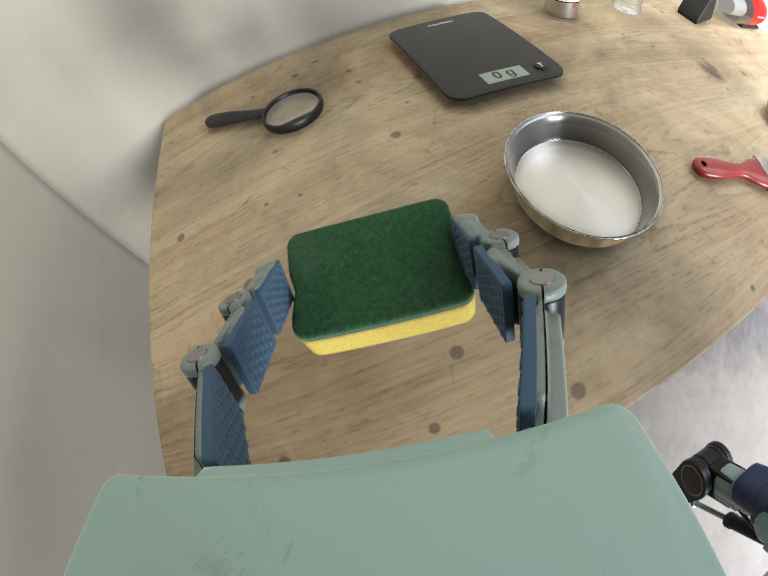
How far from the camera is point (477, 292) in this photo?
0.933 feet

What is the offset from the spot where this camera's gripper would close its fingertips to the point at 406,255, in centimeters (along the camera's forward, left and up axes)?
(1.4, -1.9, 1.0)

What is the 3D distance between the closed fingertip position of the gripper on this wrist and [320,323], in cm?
3.4

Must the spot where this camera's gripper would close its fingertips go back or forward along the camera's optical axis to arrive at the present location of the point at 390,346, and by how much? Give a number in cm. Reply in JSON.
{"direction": "forward", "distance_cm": 10.9}

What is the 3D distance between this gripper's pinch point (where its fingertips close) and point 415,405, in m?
0.130

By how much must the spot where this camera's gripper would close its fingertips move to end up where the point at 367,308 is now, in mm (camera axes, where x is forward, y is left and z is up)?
(5, 1, -17)

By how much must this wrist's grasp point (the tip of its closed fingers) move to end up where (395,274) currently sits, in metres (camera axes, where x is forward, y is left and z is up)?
(0.011, -0.013, 0.000)

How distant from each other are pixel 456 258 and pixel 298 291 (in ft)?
0.268

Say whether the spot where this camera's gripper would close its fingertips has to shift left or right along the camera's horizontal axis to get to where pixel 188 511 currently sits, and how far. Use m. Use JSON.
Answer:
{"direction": "left", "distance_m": 0.022}

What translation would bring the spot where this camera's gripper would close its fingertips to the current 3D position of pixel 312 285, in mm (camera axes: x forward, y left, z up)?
(16, 29, -5)

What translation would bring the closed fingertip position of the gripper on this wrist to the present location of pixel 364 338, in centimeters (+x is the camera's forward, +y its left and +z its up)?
(1.6, 0.3, -3.3)

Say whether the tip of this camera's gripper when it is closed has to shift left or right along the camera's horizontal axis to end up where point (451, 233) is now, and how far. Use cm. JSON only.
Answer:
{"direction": "right", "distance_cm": 4.2}

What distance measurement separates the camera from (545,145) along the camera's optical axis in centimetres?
32.1

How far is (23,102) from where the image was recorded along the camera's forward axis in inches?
13.46

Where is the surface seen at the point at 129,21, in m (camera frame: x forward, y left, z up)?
(0.350, 0.384, 0.402)

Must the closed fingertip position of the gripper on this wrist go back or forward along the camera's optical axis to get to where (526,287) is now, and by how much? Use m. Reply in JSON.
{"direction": "back", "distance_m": 0.066}

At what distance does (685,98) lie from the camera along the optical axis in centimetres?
33.8

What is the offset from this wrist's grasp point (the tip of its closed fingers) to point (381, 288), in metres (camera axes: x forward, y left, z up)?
(0.009, -0.006, -0.007)

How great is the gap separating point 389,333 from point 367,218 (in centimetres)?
6.4
